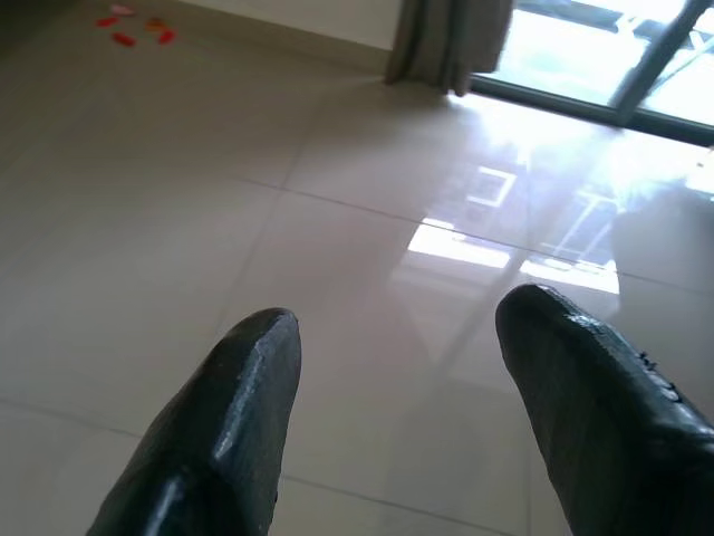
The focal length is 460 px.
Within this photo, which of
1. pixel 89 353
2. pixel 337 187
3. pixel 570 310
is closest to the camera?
pixel 570 310

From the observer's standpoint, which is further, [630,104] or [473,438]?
[630,104]

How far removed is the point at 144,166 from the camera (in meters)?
1.016

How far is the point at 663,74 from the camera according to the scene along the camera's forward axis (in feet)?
4.042

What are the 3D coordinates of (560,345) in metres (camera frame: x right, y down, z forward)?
(0.034, 0.014, 0.078)

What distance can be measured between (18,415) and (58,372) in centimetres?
9.6

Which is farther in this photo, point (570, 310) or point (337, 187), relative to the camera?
point (337, 187)

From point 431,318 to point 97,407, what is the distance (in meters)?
0.637

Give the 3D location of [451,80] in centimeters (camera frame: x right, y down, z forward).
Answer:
(24.9, -51.2, 124.8)

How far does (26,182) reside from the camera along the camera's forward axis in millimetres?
949

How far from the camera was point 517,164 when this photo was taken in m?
1.202

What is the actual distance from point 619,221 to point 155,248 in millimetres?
1085

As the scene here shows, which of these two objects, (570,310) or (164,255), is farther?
(164,255)

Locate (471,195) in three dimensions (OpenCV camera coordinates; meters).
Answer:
(0.269, -0.173, 1.110)

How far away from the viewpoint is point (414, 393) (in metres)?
0.844

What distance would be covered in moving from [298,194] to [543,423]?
98.4cm

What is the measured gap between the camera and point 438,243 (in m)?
1.012

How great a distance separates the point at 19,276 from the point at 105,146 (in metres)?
0.348

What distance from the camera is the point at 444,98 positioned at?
1.320 meters

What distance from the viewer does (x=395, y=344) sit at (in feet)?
2.862

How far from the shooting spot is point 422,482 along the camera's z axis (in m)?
0.806

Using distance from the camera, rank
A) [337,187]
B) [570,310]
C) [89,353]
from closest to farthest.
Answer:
[570,310] → [89,353] → [337,187]

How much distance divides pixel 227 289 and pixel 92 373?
10.99 inches
